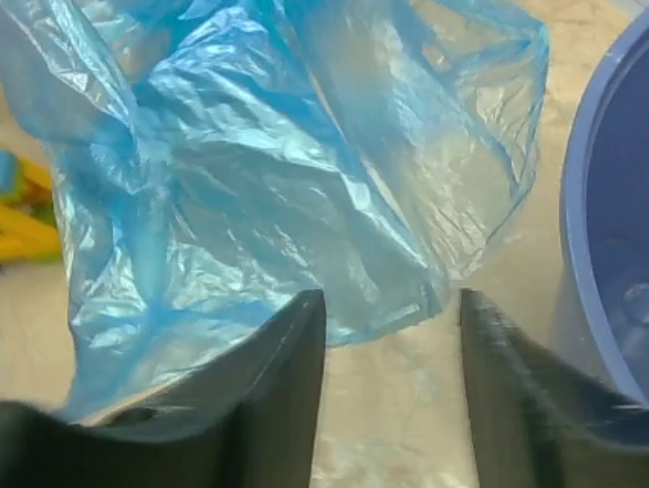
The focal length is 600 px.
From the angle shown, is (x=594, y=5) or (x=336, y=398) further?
(x=594, y=5)

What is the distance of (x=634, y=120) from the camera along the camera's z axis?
0.24m

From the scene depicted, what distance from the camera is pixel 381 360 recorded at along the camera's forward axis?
0.44 m

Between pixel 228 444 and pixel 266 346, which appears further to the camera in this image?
pixel 266 346

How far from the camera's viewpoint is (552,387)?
8.3cm

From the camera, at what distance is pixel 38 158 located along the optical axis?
23.43 inches

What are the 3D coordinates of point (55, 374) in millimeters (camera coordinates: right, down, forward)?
(-207, 101, 494)

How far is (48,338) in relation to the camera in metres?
0.51

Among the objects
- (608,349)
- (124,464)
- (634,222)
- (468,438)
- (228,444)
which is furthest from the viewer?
(468,438)

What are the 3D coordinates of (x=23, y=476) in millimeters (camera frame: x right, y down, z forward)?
(-17, 13, 37)

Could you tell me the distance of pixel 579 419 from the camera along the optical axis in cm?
7.0

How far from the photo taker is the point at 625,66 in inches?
7.59

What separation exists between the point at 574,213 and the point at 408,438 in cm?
27.4

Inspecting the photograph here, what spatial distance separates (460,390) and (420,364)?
3.4cm

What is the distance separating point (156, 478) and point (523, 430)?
0.04m

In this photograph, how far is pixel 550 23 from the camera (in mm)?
547

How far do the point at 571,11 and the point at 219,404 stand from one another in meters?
0.58

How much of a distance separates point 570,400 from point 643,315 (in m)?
0.39

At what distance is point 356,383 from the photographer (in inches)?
17.31

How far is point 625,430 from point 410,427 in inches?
14.56

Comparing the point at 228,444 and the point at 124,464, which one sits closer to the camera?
the point at 124,464

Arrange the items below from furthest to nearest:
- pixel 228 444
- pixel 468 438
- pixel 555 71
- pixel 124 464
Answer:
pixel 555 71 > pixel 468 438 > pixel 228 444 > pixel 124 464

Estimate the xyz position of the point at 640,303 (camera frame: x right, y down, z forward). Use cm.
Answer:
(22.8, 4.3, 40.9)
